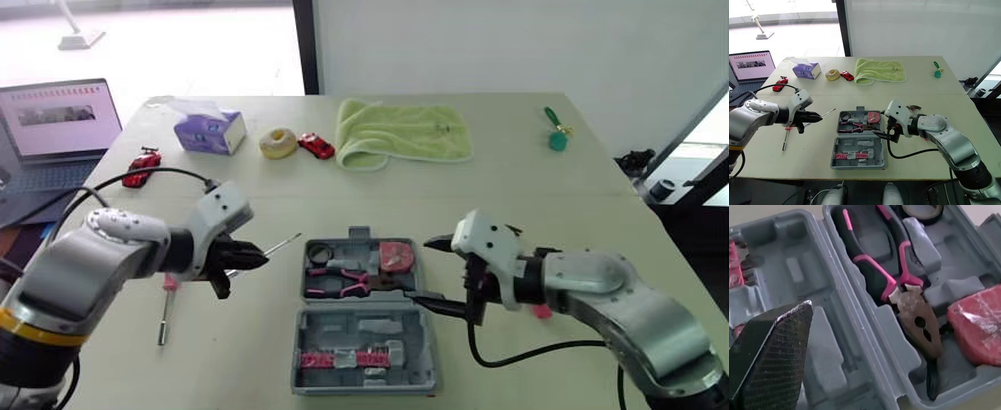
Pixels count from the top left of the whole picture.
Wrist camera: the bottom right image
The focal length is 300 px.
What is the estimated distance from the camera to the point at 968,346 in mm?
215

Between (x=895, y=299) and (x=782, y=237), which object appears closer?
(x=895, y=299)

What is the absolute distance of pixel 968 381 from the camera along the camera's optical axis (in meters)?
0.208

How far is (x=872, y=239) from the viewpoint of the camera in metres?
0.270

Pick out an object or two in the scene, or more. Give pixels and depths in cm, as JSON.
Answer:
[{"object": "grey plastic tool case", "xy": [837, 356], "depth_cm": 22.1}]

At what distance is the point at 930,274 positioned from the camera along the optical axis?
0.829 ft

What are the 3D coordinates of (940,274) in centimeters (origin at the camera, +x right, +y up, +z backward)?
(6.5, 2.8, -25.4)

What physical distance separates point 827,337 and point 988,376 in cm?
11.8

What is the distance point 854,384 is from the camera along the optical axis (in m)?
0.216

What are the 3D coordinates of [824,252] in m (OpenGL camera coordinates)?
(-0.033, 0.045, -0.250)

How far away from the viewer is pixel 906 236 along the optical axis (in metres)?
0.259

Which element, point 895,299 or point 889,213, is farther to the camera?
point 889,213

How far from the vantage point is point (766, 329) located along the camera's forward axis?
0.074 metres

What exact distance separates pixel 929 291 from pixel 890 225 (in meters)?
0.072

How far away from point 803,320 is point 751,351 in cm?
3.1

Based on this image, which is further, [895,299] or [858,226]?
[858,226]

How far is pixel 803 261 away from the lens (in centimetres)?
26.0

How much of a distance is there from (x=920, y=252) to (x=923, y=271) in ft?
0.065
